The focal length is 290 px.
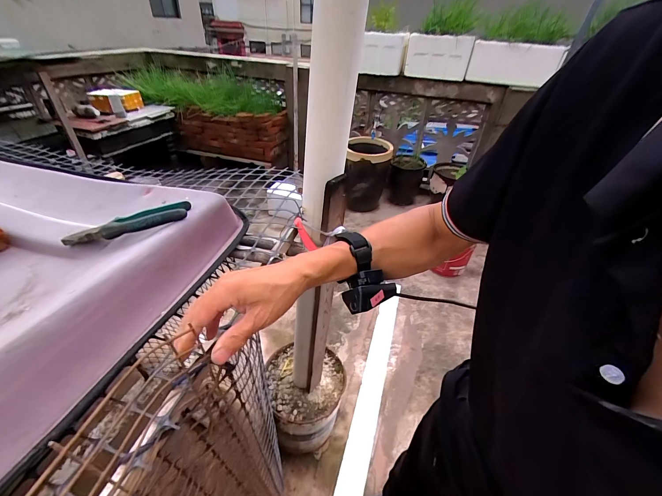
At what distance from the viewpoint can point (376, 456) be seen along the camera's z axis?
3.712 feet

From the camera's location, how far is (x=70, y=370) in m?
0.30

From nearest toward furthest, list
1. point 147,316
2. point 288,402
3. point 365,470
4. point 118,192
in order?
point 147,316 < point 118,192 < point 288,402 < point 365,470

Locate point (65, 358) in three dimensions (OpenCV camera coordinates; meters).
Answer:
(-0.272, 0.114, 0.297)

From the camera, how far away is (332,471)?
1.09 metres

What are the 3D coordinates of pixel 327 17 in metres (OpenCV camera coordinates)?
(-0.005, -0.276, 0.348)

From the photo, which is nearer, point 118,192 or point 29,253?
point 29,253

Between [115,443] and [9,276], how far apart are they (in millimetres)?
361

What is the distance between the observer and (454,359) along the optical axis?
1.47 m

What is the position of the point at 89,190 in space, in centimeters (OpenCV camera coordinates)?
(-51.5, -12.3, 61.8)

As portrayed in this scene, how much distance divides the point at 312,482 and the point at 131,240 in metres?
1.08

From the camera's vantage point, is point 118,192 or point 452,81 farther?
point 452,81

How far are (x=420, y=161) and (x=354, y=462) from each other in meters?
2.40

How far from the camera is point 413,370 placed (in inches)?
55.55

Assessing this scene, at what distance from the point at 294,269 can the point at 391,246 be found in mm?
129

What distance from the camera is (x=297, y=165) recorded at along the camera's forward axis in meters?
2.63

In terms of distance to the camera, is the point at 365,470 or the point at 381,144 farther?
the point at 381,144

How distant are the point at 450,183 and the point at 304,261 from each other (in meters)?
2.38

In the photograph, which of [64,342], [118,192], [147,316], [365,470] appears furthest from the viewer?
[365,470]

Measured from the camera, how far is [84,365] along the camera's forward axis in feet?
1.00

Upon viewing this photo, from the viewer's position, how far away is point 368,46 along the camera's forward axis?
7.140 feet

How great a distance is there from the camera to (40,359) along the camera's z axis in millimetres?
285

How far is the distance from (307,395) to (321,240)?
64.5 cm
